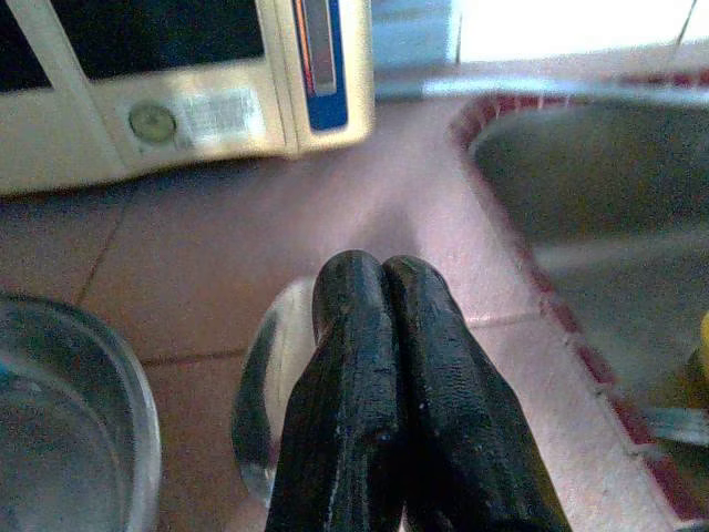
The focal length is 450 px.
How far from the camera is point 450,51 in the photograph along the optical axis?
35.9 centimetres

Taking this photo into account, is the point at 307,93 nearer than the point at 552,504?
No

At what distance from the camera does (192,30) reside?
176mm

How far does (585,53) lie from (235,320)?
364mm

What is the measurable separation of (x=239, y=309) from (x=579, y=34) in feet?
1.194

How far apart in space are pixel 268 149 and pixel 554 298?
0.143 m

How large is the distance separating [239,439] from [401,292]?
0.270 ft

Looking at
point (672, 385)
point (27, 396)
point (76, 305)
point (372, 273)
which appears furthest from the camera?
point (672, 385)

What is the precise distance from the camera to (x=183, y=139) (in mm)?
203

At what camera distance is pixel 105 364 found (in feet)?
0.410

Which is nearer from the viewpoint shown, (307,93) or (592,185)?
(307,93)

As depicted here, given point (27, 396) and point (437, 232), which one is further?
point (437, 232)

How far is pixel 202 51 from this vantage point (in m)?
0.182

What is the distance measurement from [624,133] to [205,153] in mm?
291

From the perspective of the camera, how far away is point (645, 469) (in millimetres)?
125

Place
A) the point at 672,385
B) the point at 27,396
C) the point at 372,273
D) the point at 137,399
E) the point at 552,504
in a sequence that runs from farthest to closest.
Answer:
the point at 672,385 → the point at 27,396 → the point at 137,399 → the point at 372,273 → the point at 552,504

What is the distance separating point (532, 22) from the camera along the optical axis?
1.165 ft

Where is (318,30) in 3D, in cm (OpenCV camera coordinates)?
(-1.6, -9.9, 18.7)

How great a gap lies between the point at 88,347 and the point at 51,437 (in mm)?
29

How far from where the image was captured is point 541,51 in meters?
0.369

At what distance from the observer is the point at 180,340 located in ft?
0.535

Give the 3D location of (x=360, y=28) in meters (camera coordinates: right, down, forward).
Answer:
(0.002, -0.104, 0.194)

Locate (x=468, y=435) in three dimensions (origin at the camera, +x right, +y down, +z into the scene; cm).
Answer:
(1.4, 2.1, 5.6)
